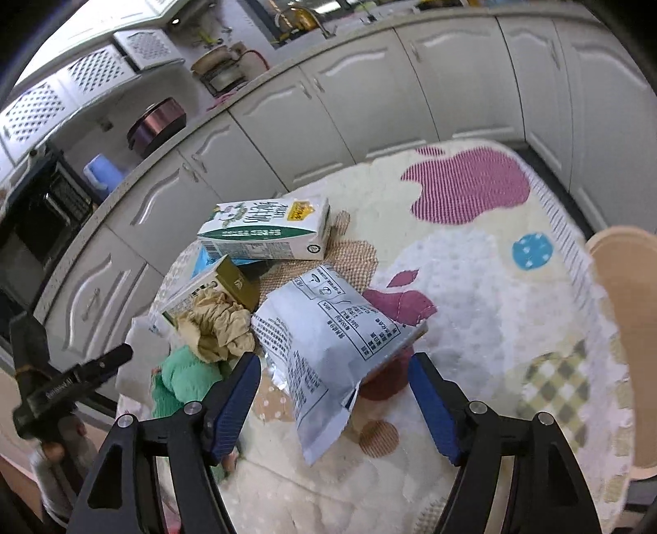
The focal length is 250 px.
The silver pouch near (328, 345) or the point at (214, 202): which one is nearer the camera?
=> silver pouch near (328, 345)
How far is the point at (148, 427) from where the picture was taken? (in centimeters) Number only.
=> 6.2
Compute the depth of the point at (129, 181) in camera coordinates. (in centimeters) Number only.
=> 58.7
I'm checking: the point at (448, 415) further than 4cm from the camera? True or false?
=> true
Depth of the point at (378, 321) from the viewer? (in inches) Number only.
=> 4.6
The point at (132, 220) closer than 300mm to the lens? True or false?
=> false
